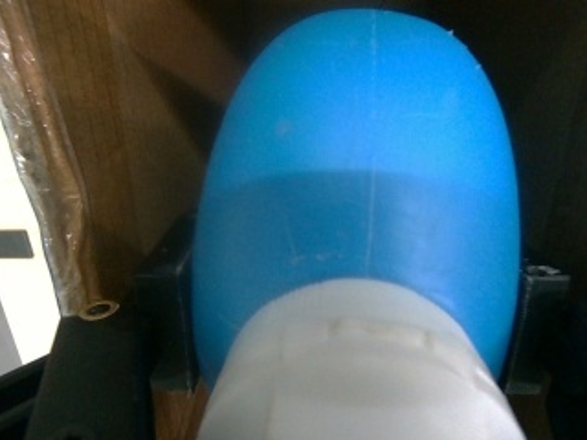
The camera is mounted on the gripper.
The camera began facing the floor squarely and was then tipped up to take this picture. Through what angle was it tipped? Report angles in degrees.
21

